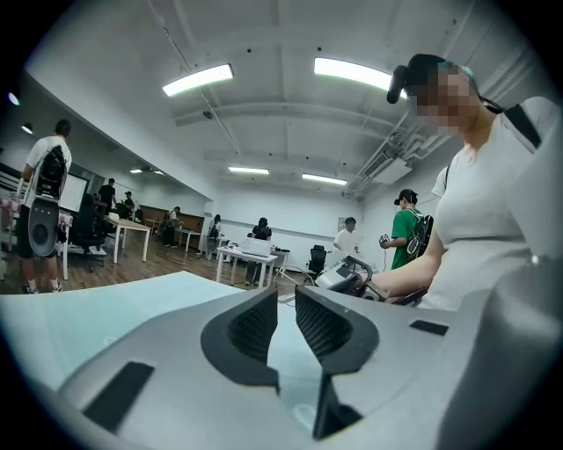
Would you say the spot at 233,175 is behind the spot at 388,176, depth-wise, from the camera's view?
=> yep
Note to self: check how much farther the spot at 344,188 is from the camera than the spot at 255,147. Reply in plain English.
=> From the camera, the spot at 344,188 is more distant than the spot at 255,147 by 1.05 meters.
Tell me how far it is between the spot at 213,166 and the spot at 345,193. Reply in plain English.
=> In the real scene, the spot at 213,166 and the spot at 345,193 are separated by 4.93 meters, point to point.
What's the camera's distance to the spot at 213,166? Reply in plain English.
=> In camera coordinates, the spot at 213,166 has a depth of 4.31 meters.
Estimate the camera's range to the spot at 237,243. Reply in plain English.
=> Looking through the camera, the spot at 237,243 is about 4.67 meters away.
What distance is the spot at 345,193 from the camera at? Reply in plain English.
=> Seen from the camera, the spot at 345,193 lies at a depth of 4.57 meters.
